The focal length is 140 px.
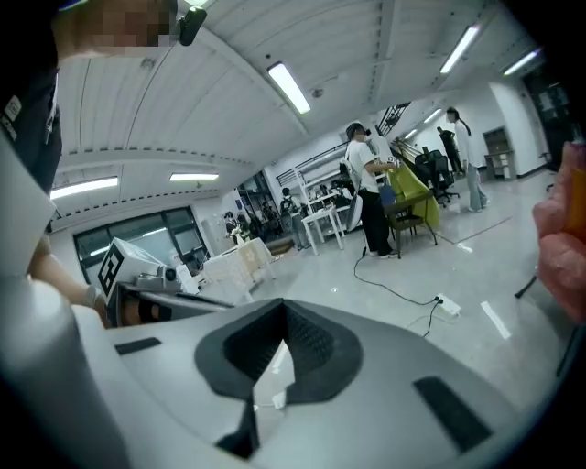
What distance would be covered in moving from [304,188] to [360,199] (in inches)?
77.28

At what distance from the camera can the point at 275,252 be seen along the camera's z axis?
14.333 ft

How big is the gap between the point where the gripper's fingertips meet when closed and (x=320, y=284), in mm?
1686

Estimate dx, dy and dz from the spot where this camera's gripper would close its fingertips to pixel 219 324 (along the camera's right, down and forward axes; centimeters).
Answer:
(-2.9, -0.3, -4.3)

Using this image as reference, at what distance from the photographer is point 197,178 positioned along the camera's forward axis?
2662mm

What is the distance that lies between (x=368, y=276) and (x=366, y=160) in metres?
1.229

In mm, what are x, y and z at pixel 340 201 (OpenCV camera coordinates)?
(1260, -766, 3045)

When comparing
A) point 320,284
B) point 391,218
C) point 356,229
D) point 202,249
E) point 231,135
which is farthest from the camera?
point 202,249

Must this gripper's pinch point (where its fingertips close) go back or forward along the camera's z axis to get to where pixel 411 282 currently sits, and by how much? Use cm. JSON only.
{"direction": "forward", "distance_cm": 81.8}

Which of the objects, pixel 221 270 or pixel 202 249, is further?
pixel 202 249

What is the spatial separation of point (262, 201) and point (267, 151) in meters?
2.041

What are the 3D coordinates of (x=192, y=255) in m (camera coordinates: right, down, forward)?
(-3.056, 0.696, 4.016)

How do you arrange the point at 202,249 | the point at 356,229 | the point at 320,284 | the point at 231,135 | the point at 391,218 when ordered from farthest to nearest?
1. the point at 202,249
2. the point at 356,229
3. the point at 231,135
4. the point at 320,284
5. the point at 391,218

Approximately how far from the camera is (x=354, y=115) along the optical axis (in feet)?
8.266

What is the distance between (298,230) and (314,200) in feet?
2.676

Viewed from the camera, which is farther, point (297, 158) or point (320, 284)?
point (297, 158)

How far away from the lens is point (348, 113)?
8.341 feet

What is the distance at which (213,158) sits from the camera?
9.106 feet

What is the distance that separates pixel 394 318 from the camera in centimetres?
73.6

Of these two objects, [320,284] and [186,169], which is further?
[186,169]

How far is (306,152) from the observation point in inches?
184.79

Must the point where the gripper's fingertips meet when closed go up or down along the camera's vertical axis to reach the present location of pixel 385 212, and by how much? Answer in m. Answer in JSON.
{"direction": "up", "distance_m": 0.282}

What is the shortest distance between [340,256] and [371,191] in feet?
3.773

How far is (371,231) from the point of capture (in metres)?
1.557

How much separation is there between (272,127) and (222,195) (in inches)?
127.51

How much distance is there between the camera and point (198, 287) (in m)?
3.540

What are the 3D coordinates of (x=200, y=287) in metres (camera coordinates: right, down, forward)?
(-2.561, 1.591, 3.595)
